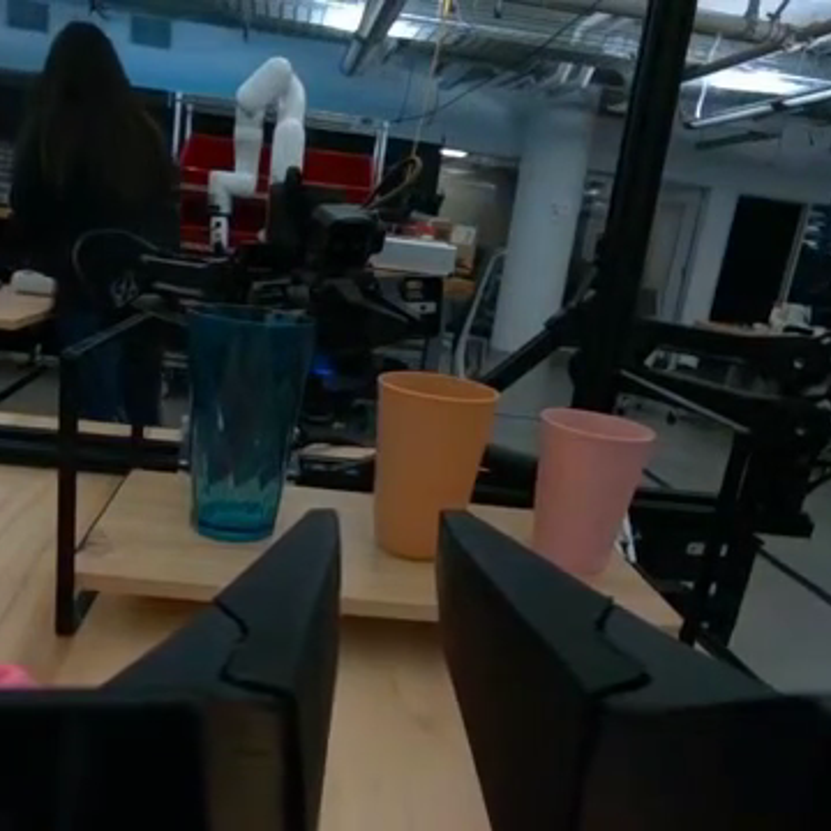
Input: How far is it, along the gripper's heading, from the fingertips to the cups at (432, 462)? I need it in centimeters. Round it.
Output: about 36 cm
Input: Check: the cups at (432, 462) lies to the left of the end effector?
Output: no
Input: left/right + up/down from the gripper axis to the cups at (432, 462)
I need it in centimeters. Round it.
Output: 5 cm to the right and 14 cm down
